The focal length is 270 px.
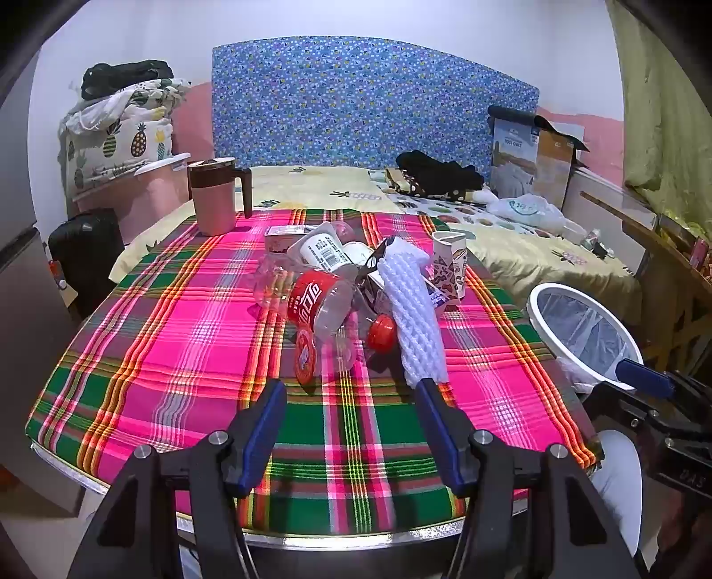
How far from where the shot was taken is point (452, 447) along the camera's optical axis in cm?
7.2

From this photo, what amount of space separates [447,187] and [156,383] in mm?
1240

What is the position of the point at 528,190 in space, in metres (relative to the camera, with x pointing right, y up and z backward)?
(0.872, 0.608, -1.065)

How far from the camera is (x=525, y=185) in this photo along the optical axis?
3.524 ft

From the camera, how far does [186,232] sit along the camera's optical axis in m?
0.45

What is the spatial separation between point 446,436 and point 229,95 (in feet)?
5.58

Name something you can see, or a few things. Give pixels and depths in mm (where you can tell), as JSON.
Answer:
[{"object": "cardboard box", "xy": [534, 152], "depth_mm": 928}, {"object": "red label", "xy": [318, 303], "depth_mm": 223}, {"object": "white foam net sleeve", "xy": [414, 312]}, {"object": "brown lid", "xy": [213, 175], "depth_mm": 374}, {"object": "plaid cloth", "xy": [178, 356], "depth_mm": 219}, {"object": "bed", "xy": [512, 250], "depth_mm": 709}]

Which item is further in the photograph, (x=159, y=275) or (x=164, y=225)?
(x=164, y=225)

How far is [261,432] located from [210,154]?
1.67 meters

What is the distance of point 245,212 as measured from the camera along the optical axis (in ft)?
1.42

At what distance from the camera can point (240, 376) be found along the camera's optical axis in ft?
0.70

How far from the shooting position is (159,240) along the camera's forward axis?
589 millimetres

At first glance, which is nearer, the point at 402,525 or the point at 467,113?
the point at 402,525

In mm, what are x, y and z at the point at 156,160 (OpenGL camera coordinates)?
(-758, 586, -728)

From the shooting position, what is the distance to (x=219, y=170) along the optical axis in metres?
0.38

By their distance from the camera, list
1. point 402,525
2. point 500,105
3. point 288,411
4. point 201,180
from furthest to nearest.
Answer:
point 500,105 → point 201,180 → point 288,411 → point 402,525

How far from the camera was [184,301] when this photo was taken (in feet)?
0.94

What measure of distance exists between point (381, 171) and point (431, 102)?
1.699ft
